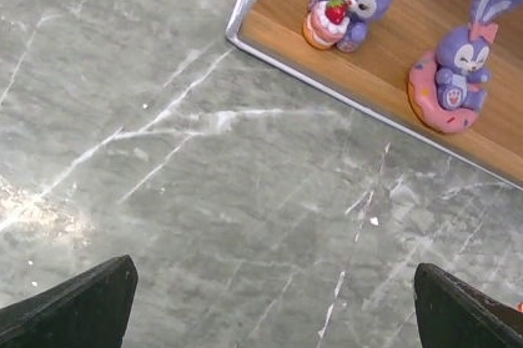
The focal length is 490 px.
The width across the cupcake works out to 3 cm.
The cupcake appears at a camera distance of 31 cm.
